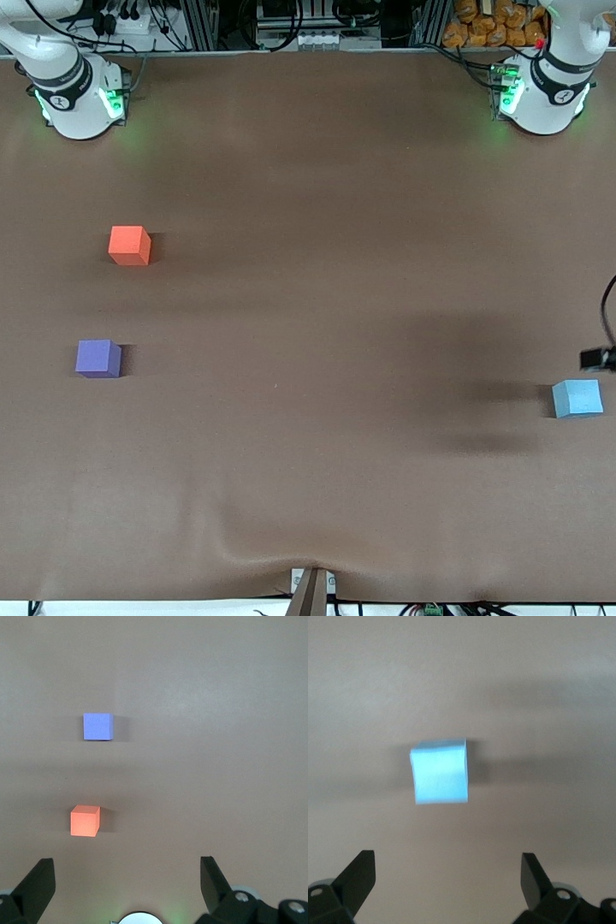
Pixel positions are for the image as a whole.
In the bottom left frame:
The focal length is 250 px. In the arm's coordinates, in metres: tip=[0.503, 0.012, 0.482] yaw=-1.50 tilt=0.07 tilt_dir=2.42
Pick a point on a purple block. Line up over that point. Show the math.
Purple block: pixel (98, 726)
Spot straight below the gripper: (146, 763)
Gap right in the picture ≈ -0.109 m
Gap up in the picture ≈ 0.097 m
Picture right, in the arm's axes = (cos(yaw), sin(yaw)) = (cos(-1.50), sin(-1.50)) = (0.071, -0.997)
Picture up, in the arm's axes = (-sin(yaw), cos(yaw)) = (0.997, 0.071)
Move = gap right * picture right + gap up * picture up = -0.109 * (0.071, -0.997) + 0.097 * (0.997, 0.071) = (0.089, 0.116) m
Goal = tip + move = (0.503, 0.012) + (0.089, 0.116) = (0.592, 0.128) m
Length of the move = sqrt(0.089^2 + 0.116^2) = 0.146 m
Lined up before the move (within 0.02 m)? 0.146 >= 0.02, so no
